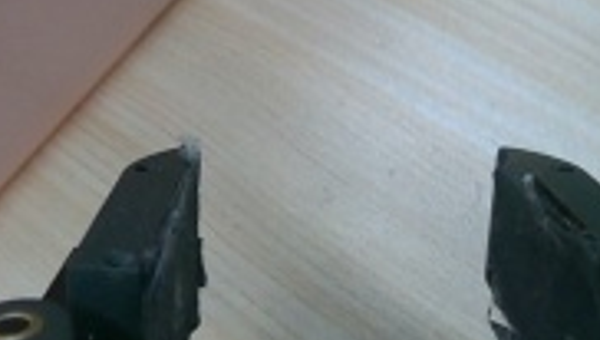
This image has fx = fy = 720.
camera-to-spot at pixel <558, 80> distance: 14.8 centimeters.
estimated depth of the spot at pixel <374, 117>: 14.9 centimeters.
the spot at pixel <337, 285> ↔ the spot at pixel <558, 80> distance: 6.2 centimeters.
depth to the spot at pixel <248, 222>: 14.2 centimeters.
